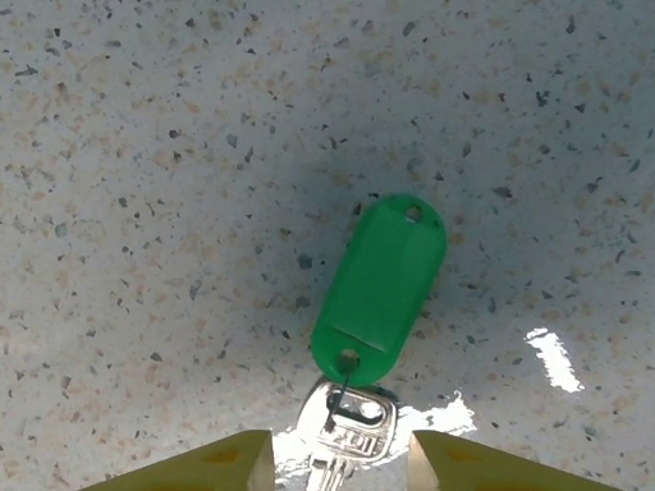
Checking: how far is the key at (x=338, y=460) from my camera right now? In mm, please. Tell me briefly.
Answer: The estimated depth of the key at (x=338, y=460) from the camera is 126 millimeters.
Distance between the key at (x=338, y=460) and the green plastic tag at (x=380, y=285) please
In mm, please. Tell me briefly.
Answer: The key at (x=338, y=460) and the green plastic tag at (x=380, y=285) are 48 millimeters apart.
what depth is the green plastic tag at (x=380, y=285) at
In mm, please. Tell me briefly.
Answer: The green plastic tag at (x=380, y=285) is at a depth of 118 millimeters.
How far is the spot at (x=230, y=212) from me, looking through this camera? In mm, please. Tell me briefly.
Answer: The distance from the camera to the spot at (x=230, y=212) is 121 millimeters.
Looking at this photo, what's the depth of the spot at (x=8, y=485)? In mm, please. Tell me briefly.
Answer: The distance from the camera to the spot at (x=8, y=485) is 133 millimeters.
